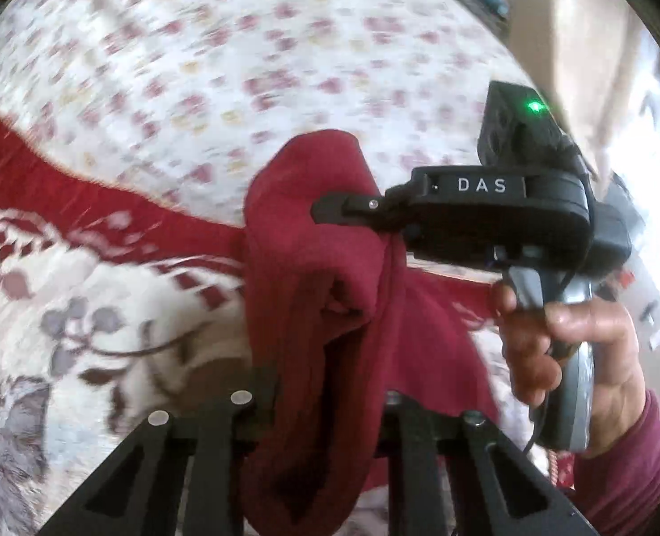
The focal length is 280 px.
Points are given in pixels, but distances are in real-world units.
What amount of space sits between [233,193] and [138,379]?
255mm

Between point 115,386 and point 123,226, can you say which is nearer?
point 115,386

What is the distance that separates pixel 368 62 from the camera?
12.80 inches

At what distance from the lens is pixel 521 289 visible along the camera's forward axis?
0.390ft

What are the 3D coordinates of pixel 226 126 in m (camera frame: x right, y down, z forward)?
(-0.128, -0.179, 0.295)

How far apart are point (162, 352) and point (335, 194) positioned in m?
0.17

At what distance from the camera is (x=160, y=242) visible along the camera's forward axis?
25.2 cm

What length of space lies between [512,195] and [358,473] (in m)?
0.11

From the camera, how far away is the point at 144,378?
0.15 metres

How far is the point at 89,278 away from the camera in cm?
16.8

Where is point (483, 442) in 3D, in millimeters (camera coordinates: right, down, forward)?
(45, 49, 57)

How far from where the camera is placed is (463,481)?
0.05m

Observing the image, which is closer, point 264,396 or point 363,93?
point 264,396

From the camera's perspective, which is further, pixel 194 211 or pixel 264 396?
pixel 194 211

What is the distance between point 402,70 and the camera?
34.6 centimetres

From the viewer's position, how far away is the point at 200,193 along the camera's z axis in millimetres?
316

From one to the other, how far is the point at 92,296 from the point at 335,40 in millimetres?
427

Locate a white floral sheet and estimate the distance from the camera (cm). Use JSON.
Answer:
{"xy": [230, 72], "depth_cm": 27.8}

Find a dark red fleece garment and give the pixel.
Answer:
[315,295]
